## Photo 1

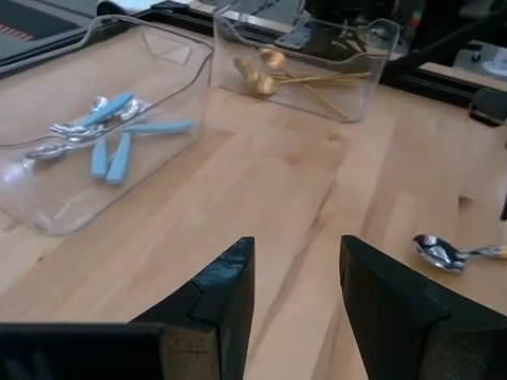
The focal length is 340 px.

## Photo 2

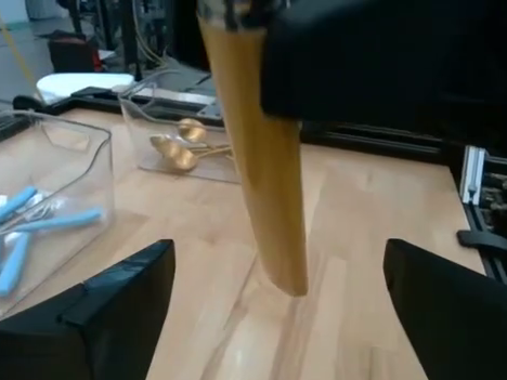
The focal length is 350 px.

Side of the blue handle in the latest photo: left.
